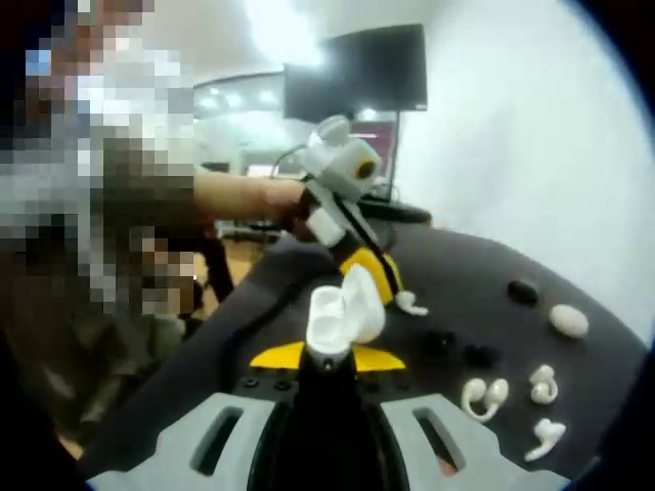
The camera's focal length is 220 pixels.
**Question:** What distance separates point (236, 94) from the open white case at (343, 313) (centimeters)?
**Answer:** 310.4 centimeters.

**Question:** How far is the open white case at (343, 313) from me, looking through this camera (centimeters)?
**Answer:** 10.8 centimeters.

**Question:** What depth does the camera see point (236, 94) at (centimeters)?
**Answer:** 214.2 centimeters.

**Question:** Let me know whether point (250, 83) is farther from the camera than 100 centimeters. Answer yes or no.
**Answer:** Yes.

